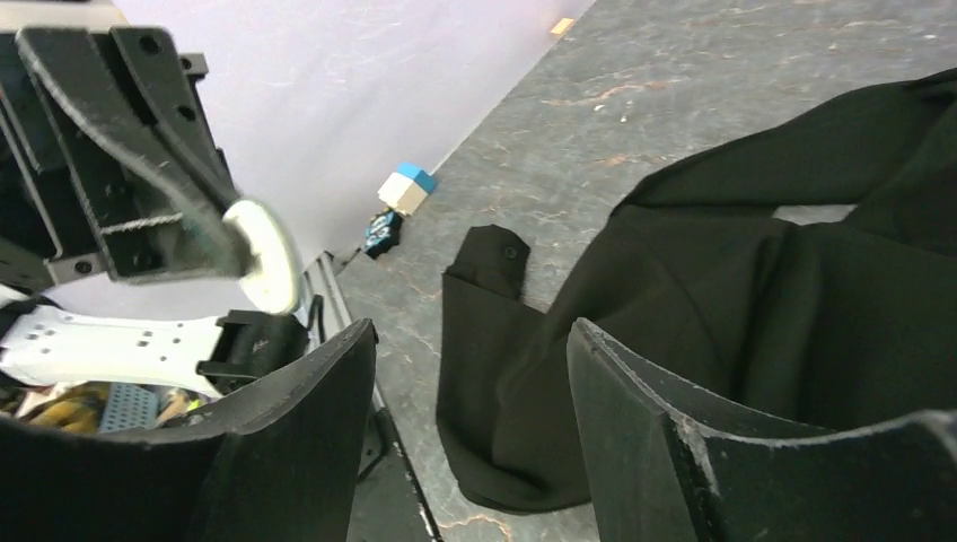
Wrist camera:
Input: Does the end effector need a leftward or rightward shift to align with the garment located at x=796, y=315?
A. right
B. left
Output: A.
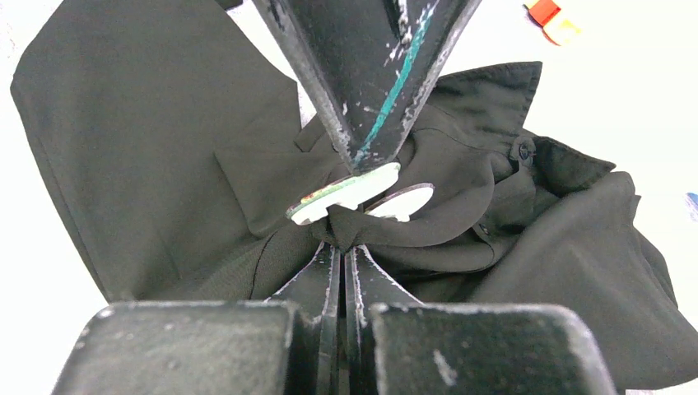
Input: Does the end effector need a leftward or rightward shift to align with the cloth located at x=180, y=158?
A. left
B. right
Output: A.
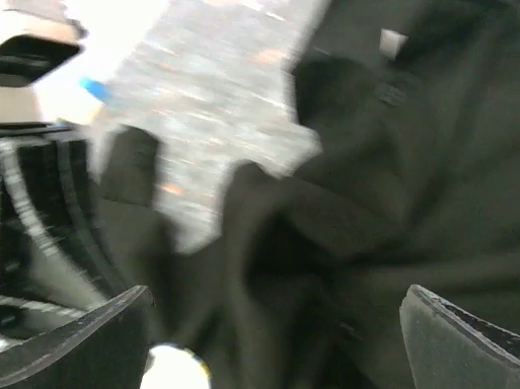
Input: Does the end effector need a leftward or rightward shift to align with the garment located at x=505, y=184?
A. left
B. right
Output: B.
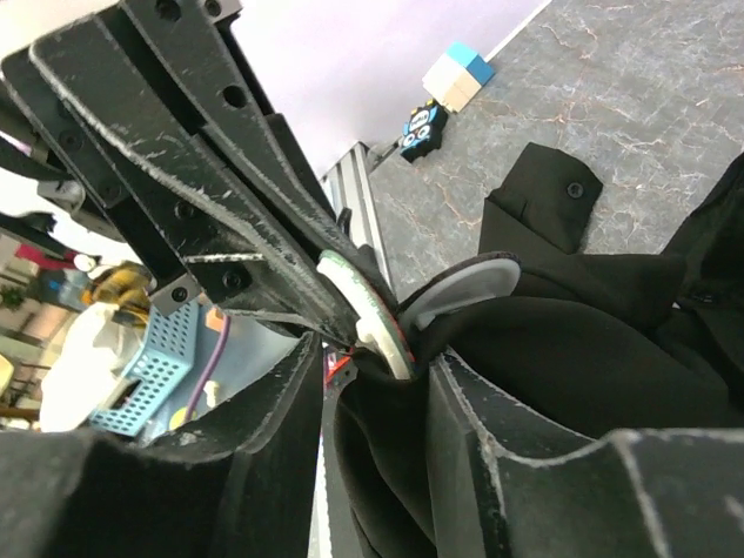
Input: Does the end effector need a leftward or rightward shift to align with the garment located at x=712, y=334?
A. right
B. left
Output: A.
